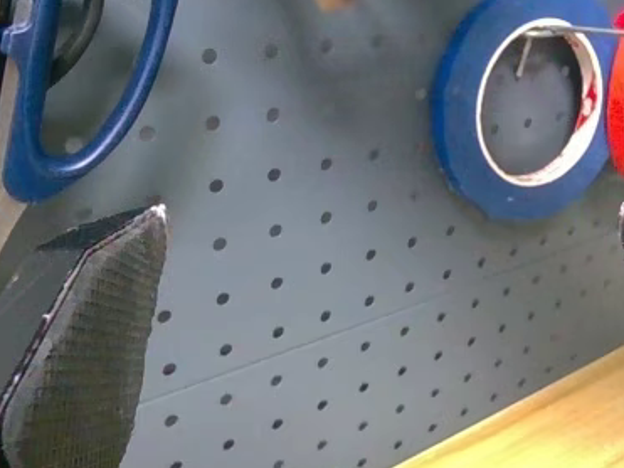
Query: Distance from the point at (456, 253) to the point at (520, 218) in m? A rough figure will do.
Result: 0.04 meters
Query: which of the point at (500, 229) and the point at (76, 425) does the camera see from farther away
Result: the point at (500, 229)
Query: Give the depth of the point at (523, 448) relative to the camera. (Unit: m) A rough figure will do.
Result: 0.38 meters
Query: How far do you reckon the point at (236, 319) is from the point at (500, 229) in m? A rough figure will do.
Result: 0.15 meters
